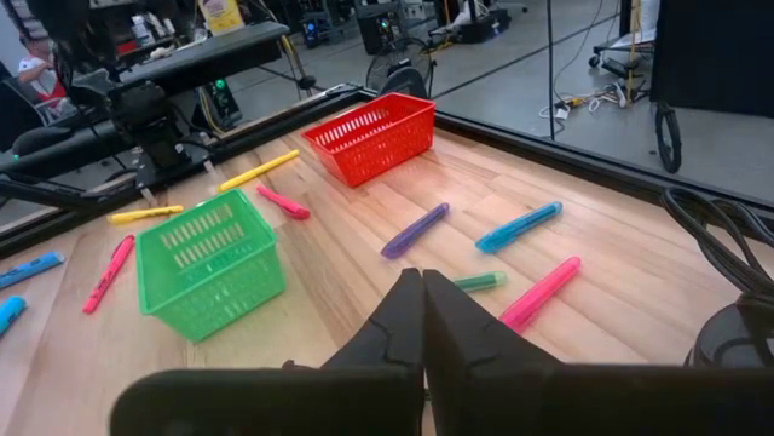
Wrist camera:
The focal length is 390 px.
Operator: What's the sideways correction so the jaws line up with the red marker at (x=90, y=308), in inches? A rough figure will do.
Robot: Left 13 inches
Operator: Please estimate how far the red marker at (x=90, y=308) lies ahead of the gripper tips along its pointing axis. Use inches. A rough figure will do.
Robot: 10 inches
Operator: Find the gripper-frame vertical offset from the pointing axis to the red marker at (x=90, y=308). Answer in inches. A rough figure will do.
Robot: Down 7 inches
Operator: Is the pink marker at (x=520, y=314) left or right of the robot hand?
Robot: Right
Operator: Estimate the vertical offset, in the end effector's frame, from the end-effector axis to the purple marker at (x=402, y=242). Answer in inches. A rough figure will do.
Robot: Down 4 inches
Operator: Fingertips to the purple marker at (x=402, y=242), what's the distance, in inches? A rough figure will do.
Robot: 10 inches
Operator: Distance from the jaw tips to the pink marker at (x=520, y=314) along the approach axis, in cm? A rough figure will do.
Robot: 13 centimetres
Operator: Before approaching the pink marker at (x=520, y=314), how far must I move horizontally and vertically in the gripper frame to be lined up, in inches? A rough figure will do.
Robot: Right 3 inches and down 4 inches
